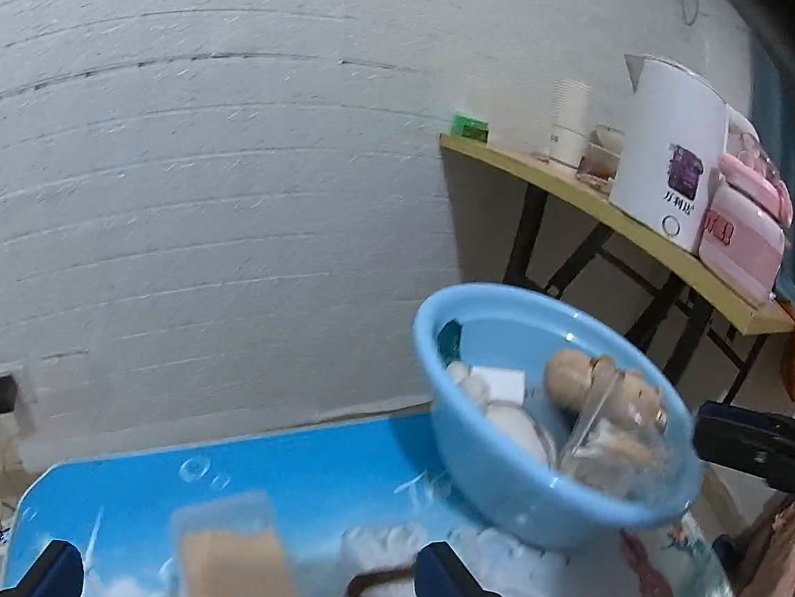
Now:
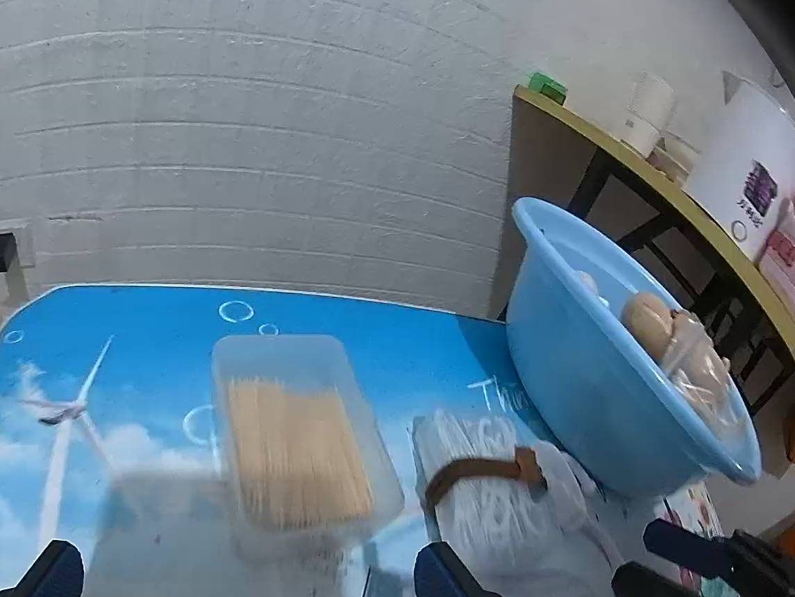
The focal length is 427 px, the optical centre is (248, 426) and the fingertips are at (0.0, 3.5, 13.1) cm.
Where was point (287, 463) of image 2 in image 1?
[232, 596]
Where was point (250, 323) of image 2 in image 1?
[204, 479]
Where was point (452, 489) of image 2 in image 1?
[362, 595]
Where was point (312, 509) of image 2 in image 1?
out of view
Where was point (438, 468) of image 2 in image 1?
[350, 580]
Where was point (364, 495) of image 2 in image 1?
out of view
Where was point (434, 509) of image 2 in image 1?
out of view
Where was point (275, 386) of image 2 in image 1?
[223, 535]
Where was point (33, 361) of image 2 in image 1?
[47, 532]
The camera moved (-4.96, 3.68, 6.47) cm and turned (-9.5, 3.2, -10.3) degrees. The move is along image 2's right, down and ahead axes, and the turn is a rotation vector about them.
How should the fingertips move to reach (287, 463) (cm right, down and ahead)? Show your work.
Match in image 1: (232, 596)
Lens distortion: small
With the camera's turn undone = (232, 596) rotated by (9.5, -3.2, 10.3) degrees = (187, 512)
Shift in x = 187 - 287 = -100 px
Pixels from centre = 187 - 248 = -61 px
Depth = (focal length · move right - pixels from centre · move ahead) / shift = (427 · (-4.96) - (-61) · 6.47) / (-100) = (-2117.92 - (-394.67)) / (-100) = -1723.25 / (-100) = 17.2 cm
Right of the camera = (x - centre x) · depth / focal length = (287 - 248) · 17.2 / 427 = 1.6 cm
Down from the camera = (y - centre y) · depth / focal length = (463 - 426) · 17.2 / 427 = 1.5 cm
Offset = (right, down, depth) - fingertips = (1.6, 1.5, 17.2) - (0.0, 3.5, 13.1) = (1.6, -2.0, 4.1) cm
Between the fingers? no
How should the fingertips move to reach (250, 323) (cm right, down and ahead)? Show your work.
Match in image 1: (204, 479)
Lens distortion: small
With the camera's turn undone = (204, 479) rotated by (9.5, -3.2, 10.3) degrees = (178, 398)
Shift in y = 398 - 323 = 75 px
Pixels from centre = 398 - 426 = -28 px
Depth = (focal length · move down - pixels from centre · move ahead) / shift = (427 · 3.68 - (-28) · 6.47) / 75 = (1571.36 - (-181.16)) / 75 = 1752.52 / 75 = 23.4 cm
Right of the camera = (x - centre x) · depth / focal length = (250 - 248) · 23.4 / 427 = 0.1 cm
Down from the camera = (y - centre y) · depth / focal length = (323 - 426) · 23.4 / 427 = -5.6 cm
Offset = (right, down, depth) - fingertips = (0.1, -5.6, 23.4) - (0.0, 3.5, 13.1) = (0.1, -9.1, 10.3) cm
Between the fingers? no
